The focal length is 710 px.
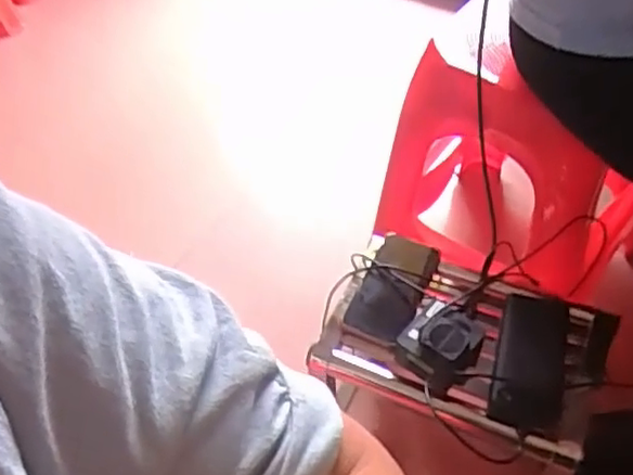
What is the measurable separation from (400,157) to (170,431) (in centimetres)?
90.8

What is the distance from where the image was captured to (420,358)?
790 millimetres

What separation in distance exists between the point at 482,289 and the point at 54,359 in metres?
0.74

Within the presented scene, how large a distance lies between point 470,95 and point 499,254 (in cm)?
21.0

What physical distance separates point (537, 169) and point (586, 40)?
24.1 cm

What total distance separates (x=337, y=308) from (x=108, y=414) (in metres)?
0.68

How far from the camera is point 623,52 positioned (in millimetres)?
752

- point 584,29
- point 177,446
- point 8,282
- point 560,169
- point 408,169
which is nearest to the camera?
point 8,282

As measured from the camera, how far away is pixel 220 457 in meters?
0.24

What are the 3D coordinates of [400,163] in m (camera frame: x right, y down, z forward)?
(0.130, -0.115, 1.102)

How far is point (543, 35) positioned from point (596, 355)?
377 mm

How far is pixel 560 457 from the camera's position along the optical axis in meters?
0.77

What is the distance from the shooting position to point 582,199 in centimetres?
97.5

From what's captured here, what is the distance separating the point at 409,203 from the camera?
115.8cm

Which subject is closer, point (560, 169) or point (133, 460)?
point (133, 460)

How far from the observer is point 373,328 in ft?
2.77

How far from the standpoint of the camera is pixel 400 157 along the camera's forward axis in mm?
1091

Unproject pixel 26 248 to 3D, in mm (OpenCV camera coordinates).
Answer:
(-84, 3, 201)

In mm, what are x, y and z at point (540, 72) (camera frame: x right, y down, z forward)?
(256, -190, 825)

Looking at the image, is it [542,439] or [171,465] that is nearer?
[171,465]

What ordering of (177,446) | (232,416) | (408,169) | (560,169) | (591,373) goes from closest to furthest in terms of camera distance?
1. (177,446)
2. (232,416)
3. (591,373)
4. (560,169)
5. (408,169)

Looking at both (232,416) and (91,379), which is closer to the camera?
(91,379)

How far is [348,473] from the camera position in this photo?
0.942 ft
